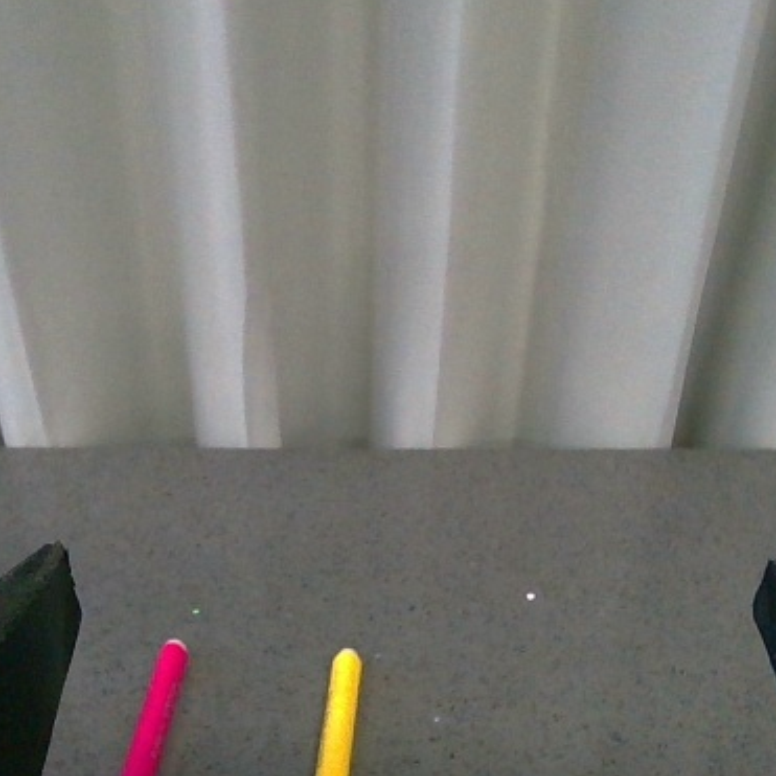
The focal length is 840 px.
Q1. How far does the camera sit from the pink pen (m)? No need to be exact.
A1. around 0.42 metres

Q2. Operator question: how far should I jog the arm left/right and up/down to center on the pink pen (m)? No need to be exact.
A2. left: 0.10 metres / down: 0.28 metres

